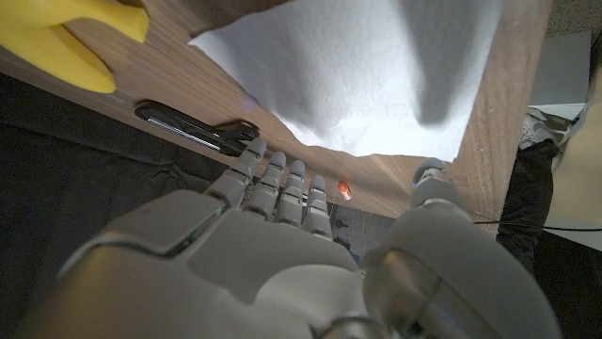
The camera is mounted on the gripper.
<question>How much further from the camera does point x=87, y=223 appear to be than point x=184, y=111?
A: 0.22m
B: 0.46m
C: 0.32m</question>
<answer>A</answer>
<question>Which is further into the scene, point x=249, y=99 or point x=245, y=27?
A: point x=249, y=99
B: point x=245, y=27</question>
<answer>A</answer>
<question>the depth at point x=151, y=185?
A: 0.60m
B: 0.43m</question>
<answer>A</answer>
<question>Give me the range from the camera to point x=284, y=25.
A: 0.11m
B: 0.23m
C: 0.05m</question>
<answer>A</answer>
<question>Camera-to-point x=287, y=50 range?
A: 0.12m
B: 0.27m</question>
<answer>A</answer>
